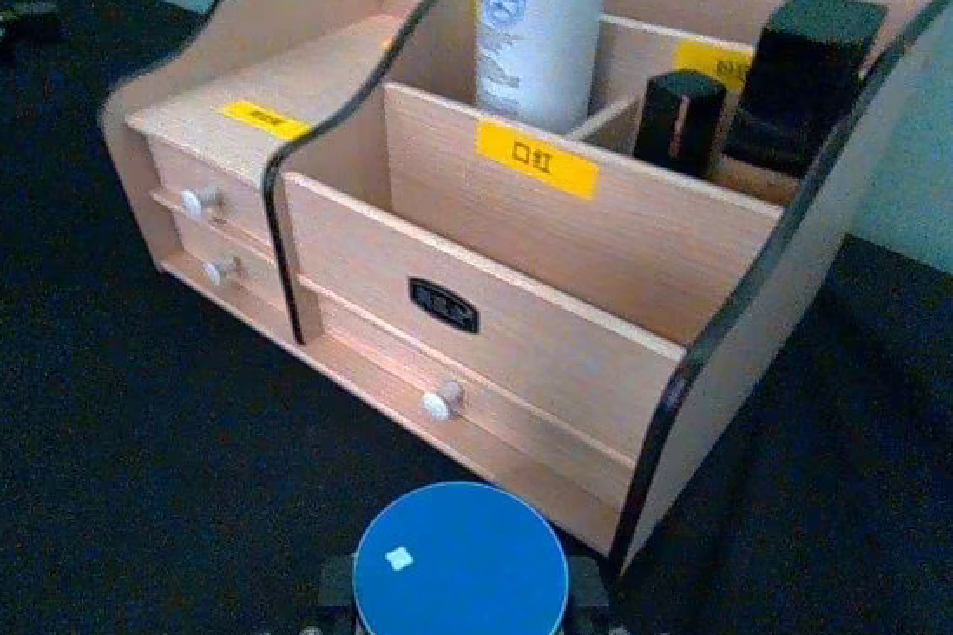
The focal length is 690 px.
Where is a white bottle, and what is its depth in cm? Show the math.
Pixel: (537, 30)
Edge pixels: (476, 40), (597, 45)
Span in pixels = √((597 − 476)² + (45 − 40)²) = 121 px
Actual span ≈ 4.4 cm
Depth = focal length × actual span ÷ span in pixels = 690 × 4.4 ÷ 121 = 25.1 cm
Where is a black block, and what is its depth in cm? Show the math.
Pixel: (806, 82)
Edge pixels: (750, 63), (854, 99)
Span in pixels = √((854 − 750)² + (99 − 63)²) = 110 px
Actual span ≈ 3.0 cm
Depth = focal length × actual span ÷ span in pixels = 690 × 3.0 ÷ 110 = 18.8 cm
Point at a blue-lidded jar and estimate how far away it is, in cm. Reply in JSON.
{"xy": [462, 573], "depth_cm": 14.8}
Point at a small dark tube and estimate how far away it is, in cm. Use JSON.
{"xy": [679, 120], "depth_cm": 22.1}
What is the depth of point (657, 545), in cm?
23.9
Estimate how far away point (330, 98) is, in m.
0.32
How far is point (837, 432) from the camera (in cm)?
26.8
